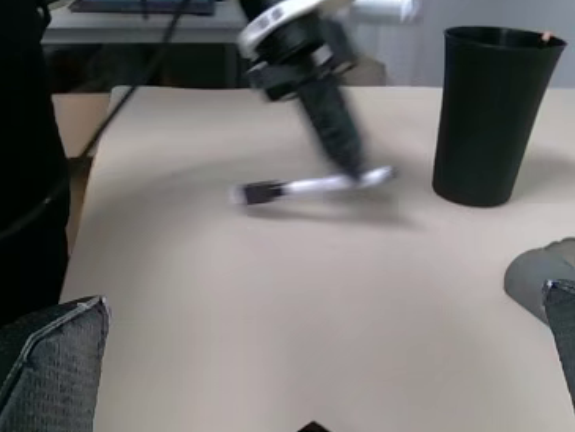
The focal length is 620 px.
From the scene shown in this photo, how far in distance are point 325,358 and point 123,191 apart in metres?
0.219

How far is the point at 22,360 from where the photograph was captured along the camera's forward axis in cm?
6.8

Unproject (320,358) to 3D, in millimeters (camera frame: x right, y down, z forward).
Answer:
(15, 65, 281)

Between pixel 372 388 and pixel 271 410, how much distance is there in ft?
0.153

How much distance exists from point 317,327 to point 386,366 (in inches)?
1.62

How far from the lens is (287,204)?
0.429 metres

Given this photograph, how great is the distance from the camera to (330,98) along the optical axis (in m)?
0.384

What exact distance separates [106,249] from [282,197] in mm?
128

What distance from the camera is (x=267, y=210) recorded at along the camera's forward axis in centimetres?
41.9

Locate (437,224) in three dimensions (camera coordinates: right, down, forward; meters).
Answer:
(0.099, 0.006, 0.420)

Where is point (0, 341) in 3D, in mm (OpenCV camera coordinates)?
(-34, 15, 72)

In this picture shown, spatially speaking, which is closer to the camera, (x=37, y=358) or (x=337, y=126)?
(x=37, y=358)

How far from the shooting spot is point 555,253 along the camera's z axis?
337mm

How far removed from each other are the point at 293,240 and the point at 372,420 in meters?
0.156

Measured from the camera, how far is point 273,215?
16.31 inches

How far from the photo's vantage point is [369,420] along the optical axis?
0.806 feet

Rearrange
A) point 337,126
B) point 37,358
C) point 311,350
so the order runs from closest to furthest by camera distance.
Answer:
1. point 37,358
2. point 311,350
3. point 337,126

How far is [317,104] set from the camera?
0.385 m

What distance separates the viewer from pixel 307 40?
1.197 feet

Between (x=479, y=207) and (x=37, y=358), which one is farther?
(x=479, y=207)

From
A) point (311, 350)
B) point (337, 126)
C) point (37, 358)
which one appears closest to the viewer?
point (37, 358)

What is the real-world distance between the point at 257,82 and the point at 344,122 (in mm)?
58

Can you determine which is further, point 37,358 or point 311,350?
point 311,350
